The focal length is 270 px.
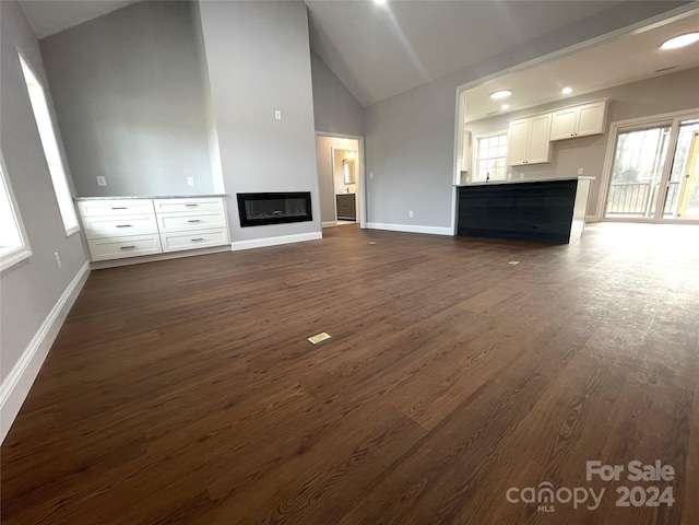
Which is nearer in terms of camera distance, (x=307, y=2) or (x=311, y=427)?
(x=311, y=427)

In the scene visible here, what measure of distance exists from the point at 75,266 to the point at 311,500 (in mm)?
3141

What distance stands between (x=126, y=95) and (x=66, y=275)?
2854 millimetres

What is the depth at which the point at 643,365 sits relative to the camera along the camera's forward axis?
1133 mm

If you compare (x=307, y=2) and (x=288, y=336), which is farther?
(x=307, y=2)

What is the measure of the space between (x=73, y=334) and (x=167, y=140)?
11.1 ft

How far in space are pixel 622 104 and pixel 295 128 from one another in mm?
6746

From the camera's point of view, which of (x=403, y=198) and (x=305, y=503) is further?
(x=403, y=198)

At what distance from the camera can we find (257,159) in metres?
4.11

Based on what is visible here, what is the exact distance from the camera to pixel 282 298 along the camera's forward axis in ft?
6.84

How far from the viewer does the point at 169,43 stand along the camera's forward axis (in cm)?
385

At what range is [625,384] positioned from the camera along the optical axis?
3.38ft

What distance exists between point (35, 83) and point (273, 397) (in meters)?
3.95

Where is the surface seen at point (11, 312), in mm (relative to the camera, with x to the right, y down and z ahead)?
(-1438, 211, 1158)

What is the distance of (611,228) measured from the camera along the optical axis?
17.0 ft

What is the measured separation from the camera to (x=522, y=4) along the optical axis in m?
3.19

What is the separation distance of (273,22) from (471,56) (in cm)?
293

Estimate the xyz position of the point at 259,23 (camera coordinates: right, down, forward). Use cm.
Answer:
(-127, -335, 382)

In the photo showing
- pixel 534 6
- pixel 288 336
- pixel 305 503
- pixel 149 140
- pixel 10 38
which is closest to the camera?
pixel 305 503

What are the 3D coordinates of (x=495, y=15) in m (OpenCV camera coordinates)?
(1.83, -3.08, 3.41)

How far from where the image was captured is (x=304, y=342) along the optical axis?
142 cm

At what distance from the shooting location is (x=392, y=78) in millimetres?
4992

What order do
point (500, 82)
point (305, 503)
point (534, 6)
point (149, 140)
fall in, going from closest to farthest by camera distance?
point (305, 503) < point (534, 6) < point (149, 140) < point (500, 82)
